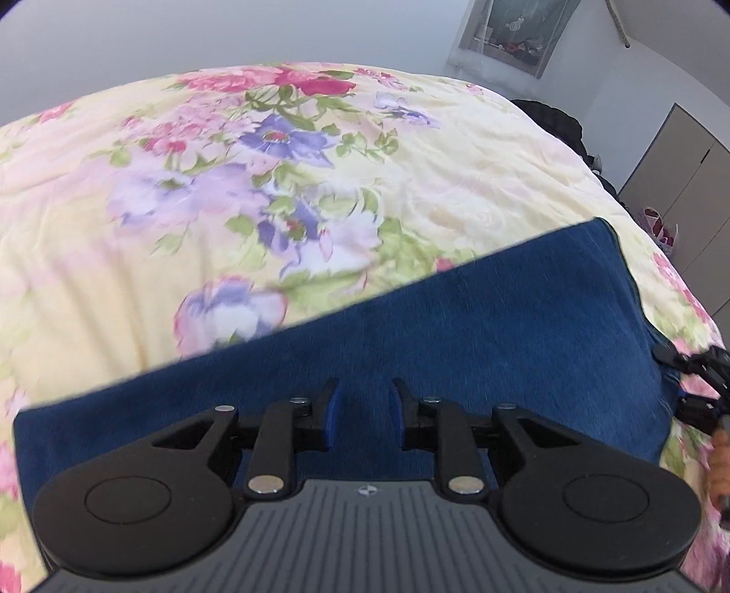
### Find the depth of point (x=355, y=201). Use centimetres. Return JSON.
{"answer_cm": 28.7}

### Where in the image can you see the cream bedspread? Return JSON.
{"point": [228, 206]}

